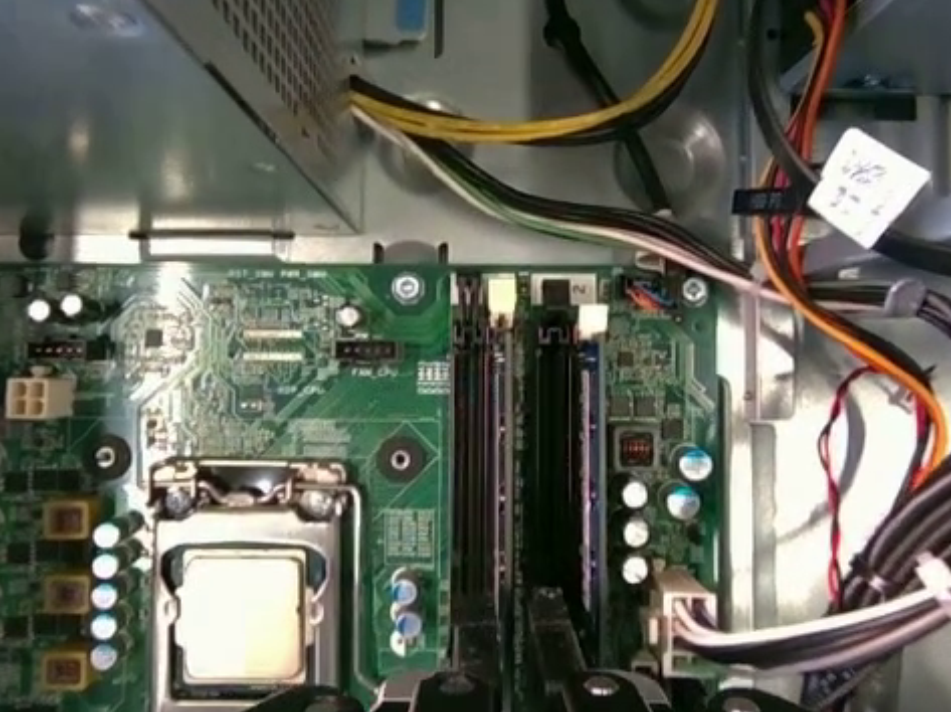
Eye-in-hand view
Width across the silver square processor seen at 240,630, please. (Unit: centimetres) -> 3.1 centimetres
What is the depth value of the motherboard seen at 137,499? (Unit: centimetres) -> 19.9 centimetres
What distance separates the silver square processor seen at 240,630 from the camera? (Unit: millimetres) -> 193 millimetres
